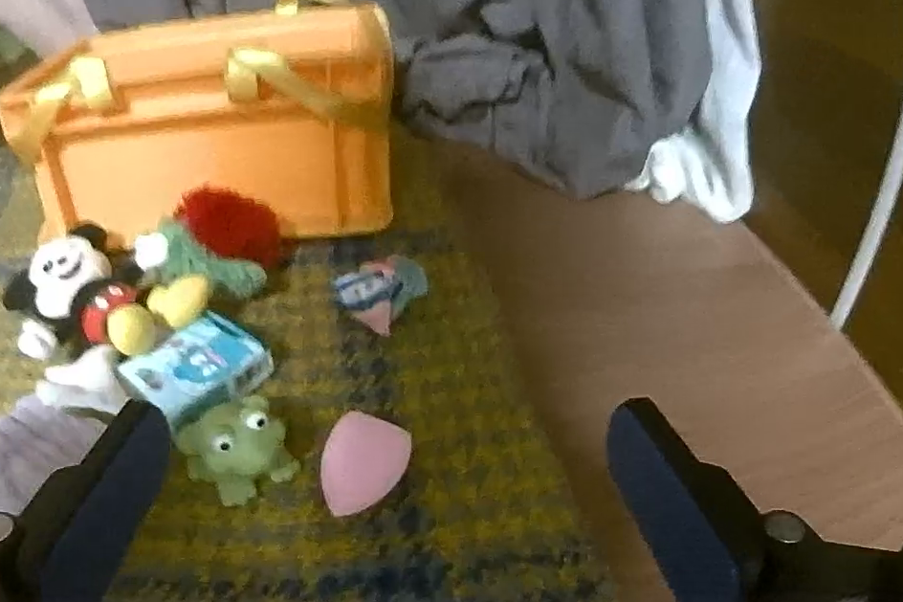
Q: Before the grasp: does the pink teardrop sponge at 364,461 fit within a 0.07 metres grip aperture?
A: yes
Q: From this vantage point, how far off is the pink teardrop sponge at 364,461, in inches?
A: Approximately 9.5 inches.
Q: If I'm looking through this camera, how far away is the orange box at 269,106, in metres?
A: Estimated at 0.375 metres.
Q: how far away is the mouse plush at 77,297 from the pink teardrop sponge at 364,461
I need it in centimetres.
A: Roughly 21.0 centimetres.
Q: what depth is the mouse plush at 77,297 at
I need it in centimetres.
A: I'd say 32.8 centimetres.
